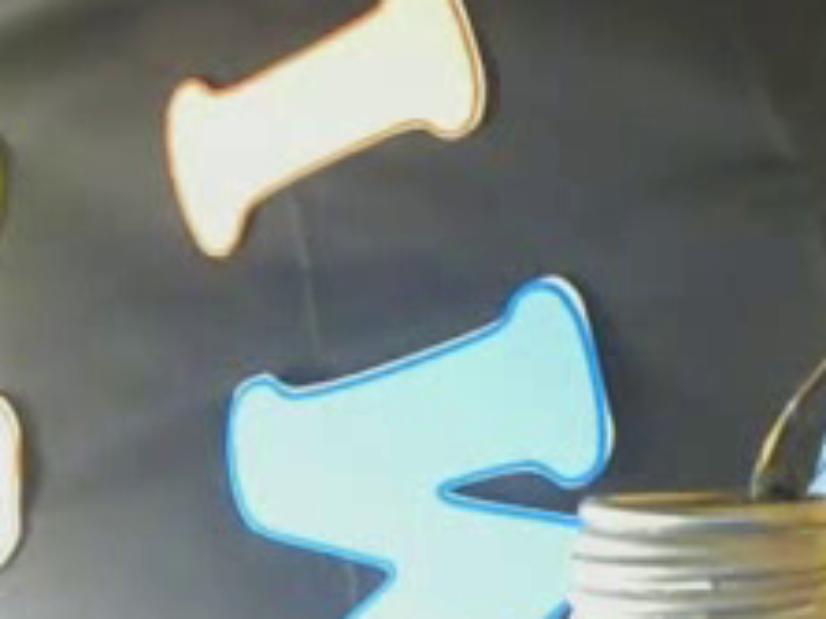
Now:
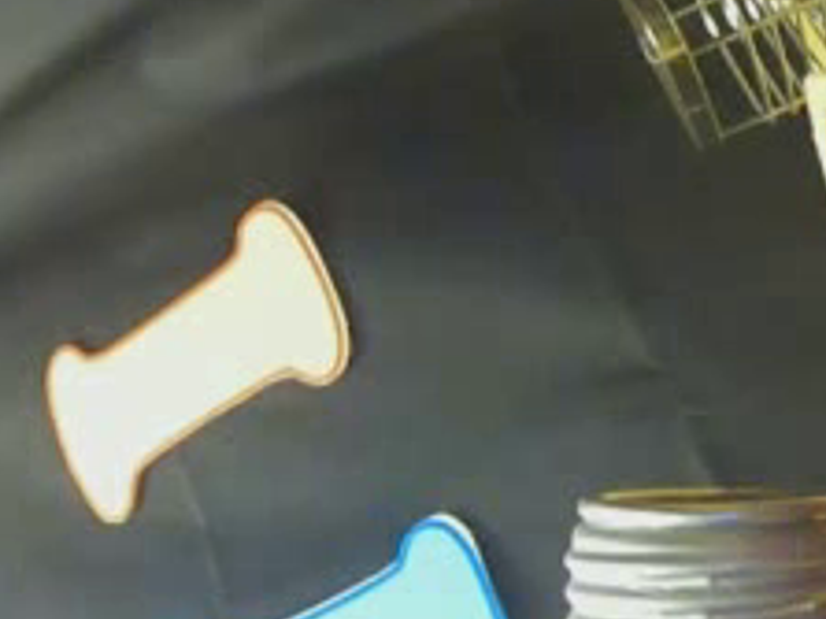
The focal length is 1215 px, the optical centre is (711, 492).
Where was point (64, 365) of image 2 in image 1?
[187, 98]
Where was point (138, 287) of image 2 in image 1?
[275, 29]
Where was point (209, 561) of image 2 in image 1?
[308, 301]
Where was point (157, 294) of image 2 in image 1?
[293, 37]
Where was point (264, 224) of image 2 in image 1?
out of view
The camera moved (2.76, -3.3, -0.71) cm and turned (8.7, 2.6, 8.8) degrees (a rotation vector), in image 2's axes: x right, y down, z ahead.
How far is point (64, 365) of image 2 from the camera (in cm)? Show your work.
Same point in image 1: (187, 98)
Lens distortion: too large to triangulate
Depth by eye ≈ 87.2 cm
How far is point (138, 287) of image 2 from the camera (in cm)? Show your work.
Same point in image 1: (275, 29)
Lens distortion: too large to triangulate
Depth by eye ≈ 86.0 cm
